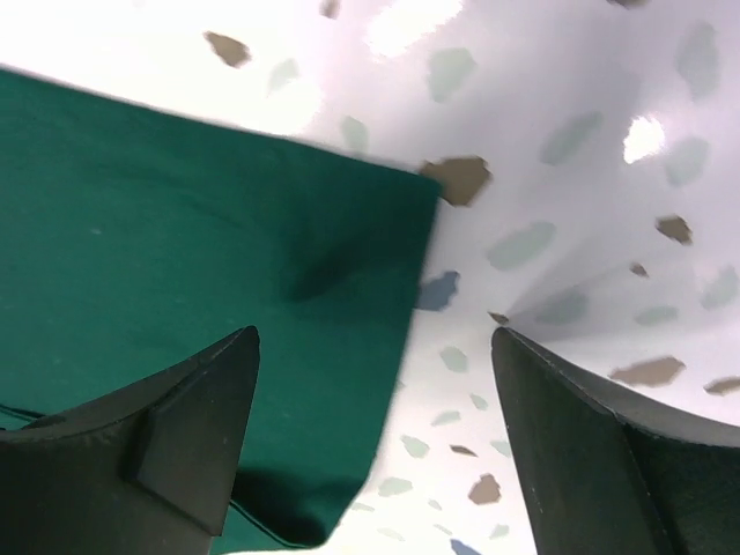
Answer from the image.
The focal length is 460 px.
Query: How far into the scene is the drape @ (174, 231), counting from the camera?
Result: Approximately 158 millimeters.
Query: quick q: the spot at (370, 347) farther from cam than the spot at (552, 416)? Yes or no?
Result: Yes.
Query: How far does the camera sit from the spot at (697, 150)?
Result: Approximately 108 millimeters.
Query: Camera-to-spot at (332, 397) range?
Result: Approximately 182 millimeters.
